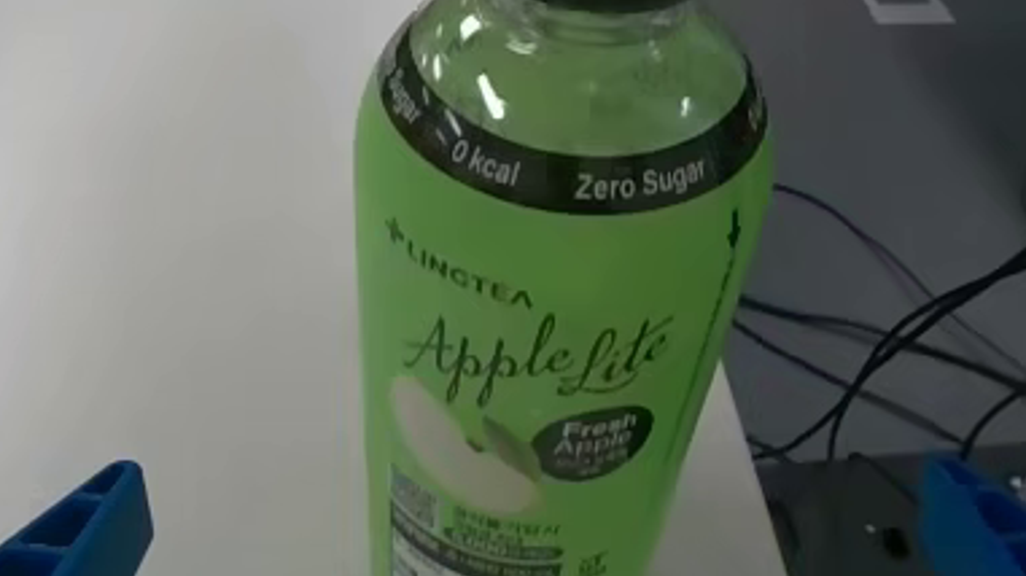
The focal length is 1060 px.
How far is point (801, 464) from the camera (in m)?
0.925
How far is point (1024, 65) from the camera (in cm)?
175.6
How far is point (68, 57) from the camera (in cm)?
40.7
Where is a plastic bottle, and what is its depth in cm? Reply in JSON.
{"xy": [561, 197], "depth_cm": 13.3}
